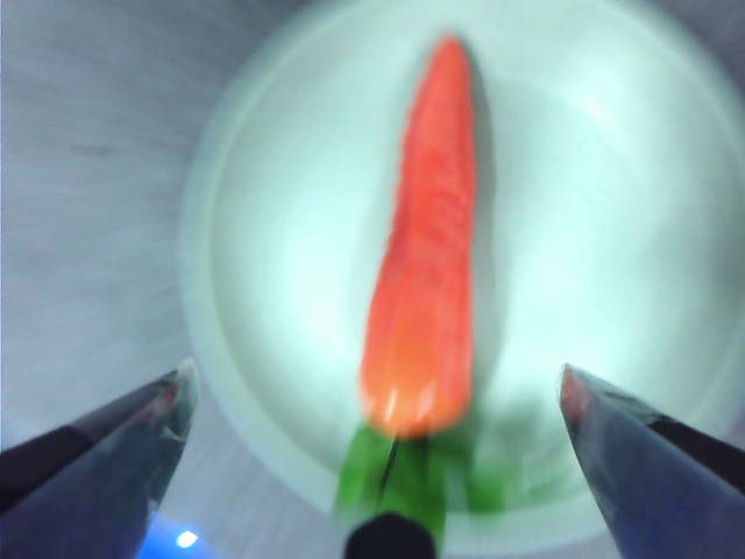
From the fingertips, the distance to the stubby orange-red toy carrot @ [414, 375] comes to 1.7 inches.
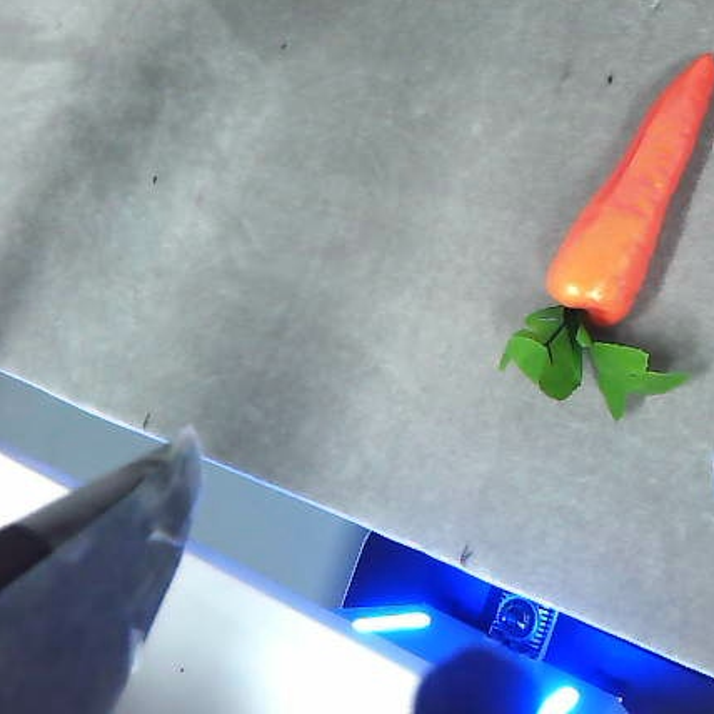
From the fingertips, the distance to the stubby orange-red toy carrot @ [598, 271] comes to 8.4 inches.
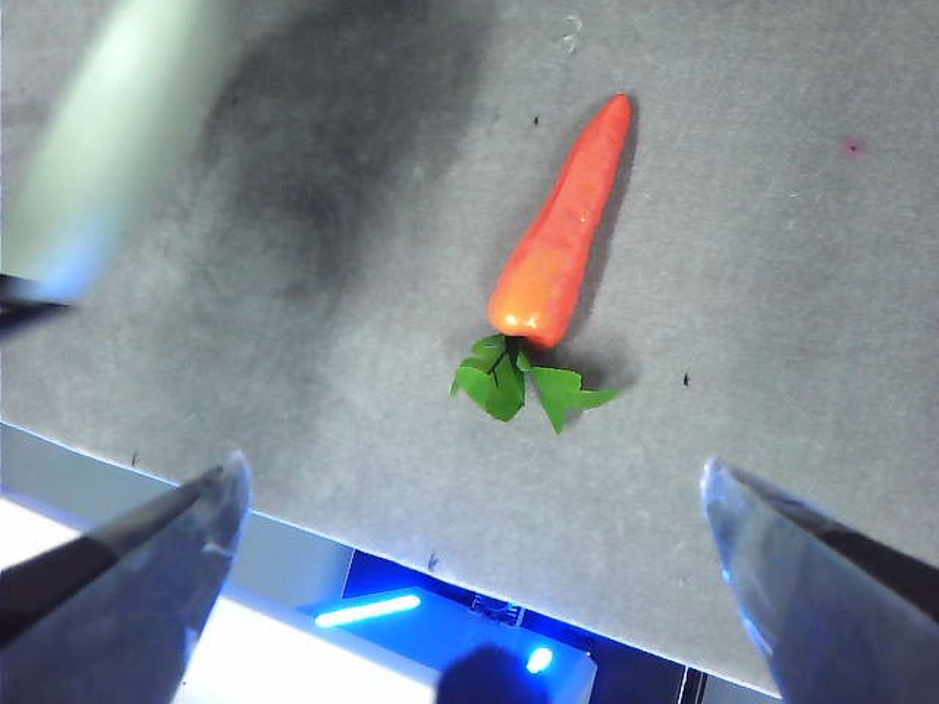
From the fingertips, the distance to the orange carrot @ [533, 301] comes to 7.8 inches.
